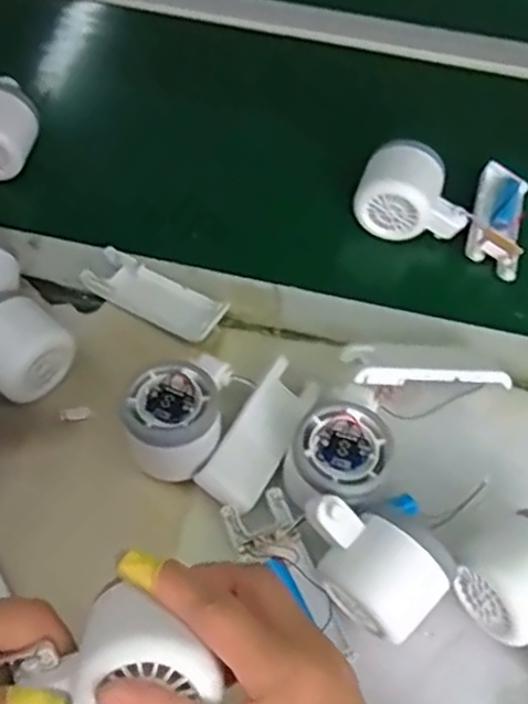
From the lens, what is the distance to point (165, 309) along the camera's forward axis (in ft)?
1.67

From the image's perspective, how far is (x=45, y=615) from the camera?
300 millimetres

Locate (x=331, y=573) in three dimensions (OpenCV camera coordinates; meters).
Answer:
(0.036, 0.122, 0.405)

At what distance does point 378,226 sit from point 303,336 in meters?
0.12

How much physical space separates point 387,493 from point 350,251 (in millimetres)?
219

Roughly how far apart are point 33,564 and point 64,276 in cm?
20.4

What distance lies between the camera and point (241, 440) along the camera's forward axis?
451mm

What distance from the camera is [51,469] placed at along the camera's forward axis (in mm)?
453

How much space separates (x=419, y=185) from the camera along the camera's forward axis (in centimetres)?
56.0

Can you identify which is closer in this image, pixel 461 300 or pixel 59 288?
pixel 59 288

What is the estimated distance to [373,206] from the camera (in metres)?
0.56

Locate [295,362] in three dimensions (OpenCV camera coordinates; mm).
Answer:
(20, 7, 503)

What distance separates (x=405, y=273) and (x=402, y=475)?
195 millimetres

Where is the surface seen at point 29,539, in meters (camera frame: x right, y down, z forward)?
(-0.152, 0.121, 0.456)

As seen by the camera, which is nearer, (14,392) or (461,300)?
(14,392)

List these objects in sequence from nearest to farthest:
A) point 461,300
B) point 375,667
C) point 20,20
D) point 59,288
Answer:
point 375,667 → point 59,288 → point 461,300 → point 20,20

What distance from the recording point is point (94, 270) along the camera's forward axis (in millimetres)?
520

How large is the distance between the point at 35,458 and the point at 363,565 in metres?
0.21

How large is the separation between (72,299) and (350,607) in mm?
279

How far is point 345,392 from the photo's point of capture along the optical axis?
1.519 feet

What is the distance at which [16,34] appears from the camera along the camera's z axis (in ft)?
2.77

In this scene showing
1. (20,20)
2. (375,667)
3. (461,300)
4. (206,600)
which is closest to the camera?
(206,600)

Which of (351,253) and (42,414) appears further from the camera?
(351,253)
